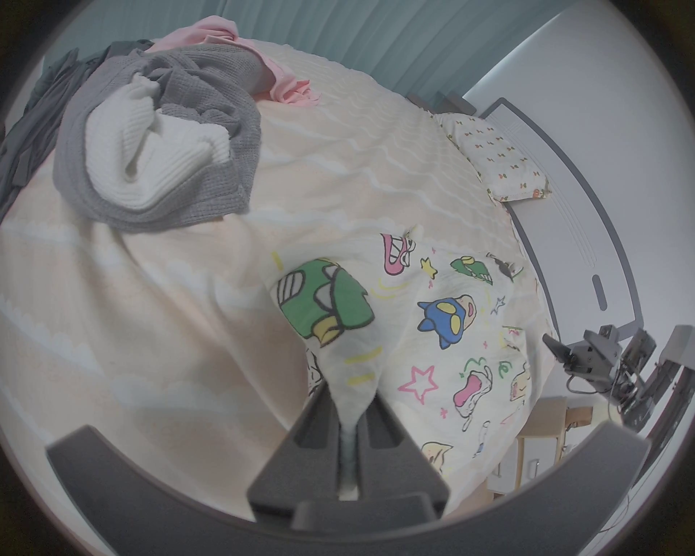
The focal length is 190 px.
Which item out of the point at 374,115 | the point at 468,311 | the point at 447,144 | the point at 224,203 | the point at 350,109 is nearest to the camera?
the point at 224,203

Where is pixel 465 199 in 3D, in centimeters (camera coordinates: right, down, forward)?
(29.1, -19.1, 39.1)

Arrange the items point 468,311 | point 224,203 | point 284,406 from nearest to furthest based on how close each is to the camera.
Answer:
point 284,406 → point 224,203 → point 468,311

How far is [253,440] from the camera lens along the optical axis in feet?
0.24

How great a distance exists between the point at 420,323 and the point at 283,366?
84 millimetres

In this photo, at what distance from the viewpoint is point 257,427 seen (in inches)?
3.06

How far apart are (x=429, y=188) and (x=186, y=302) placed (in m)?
0.35

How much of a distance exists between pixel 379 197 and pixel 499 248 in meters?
0.39

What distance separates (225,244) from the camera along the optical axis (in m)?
0.11

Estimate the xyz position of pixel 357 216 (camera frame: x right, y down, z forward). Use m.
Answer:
(0.011, -0.059, 0.173)

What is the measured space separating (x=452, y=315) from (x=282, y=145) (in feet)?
0.74

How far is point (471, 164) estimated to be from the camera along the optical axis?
0.68m

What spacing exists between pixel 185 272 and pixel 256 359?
67 mm

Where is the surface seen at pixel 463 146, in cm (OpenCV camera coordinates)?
(56.8, -64.0, 70.0)

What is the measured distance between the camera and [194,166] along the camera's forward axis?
0.08 meters

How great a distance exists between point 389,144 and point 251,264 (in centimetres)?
32.3

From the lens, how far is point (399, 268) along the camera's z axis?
0.13 meters

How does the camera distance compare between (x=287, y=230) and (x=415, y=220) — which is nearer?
(x=287, y=230)

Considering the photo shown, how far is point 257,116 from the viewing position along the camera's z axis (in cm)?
13.1

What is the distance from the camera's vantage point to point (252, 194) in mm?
134

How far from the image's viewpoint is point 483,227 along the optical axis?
0.38 m

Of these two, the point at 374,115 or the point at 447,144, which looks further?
the point at 447,144

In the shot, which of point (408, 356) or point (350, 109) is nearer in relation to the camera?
point (408, 356)
